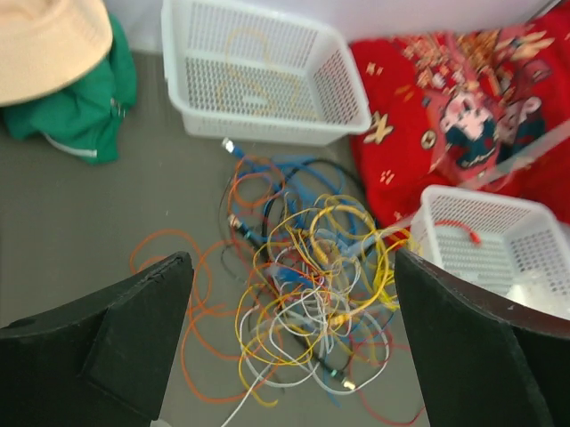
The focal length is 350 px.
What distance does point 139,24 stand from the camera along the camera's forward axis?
62.1cm

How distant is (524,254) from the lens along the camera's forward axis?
0.743 meters

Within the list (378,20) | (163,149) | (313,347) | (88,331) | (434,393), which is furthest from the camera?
(378,20)

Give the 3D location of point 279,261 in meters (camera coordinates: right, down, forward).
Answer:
(-0.016, 0.074, 0.553)

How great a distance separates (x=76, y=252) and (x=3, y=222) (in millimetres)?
92

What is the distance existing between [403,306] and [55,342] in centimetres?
11.5

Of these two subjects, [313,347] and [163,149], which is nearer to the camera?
[313,347]

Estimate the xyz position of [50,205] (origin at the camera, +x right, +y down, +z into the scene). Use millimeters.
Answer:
(-320, -11, 460)

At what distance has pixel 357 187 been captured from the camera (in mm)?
685

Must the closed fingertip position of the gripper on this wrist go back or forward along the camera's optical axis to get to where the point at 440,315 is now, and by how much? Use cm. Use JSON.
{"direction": "back", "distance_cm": 4.8}

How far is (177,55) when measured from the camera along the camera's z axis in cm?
61.2

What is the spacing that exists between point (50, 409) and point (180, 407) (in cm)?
41.6

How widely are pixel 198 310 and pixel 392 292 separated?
1.094 feet

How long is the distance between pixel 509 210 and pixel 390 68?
14.74 inches

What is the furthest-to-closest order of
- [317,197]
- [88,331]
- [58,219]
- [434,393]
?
[317,197], [58,219], [434,393], [88,331]

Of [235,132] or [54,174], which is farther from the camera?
[235,132]

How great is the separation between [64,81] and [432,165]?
0.618 m

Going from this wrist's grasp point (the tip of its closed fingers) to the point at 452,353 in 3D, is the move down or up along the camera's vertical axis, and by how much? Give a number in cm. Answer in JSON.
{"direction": "down", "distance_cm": 1.9}

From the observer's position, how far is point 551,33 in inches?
26.06

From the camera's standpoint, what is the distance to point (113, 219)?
485 mm

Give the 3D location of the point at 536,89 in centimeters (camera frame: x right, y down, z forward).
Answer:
(46.6, -23.5, 64.9)

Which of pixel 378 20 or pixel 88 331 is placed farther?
pixel 378 20

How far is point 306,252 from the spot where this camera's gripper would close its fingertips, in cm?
42.4

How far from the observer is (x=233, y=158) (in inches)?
23.72

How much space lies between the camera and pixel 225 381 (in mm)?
454

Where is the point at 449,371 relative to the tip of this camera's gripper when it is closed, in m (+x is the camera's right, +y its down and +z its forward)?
(0.044, 0.025, -0.053)

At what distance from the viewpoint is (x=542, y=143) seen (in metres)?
0.673
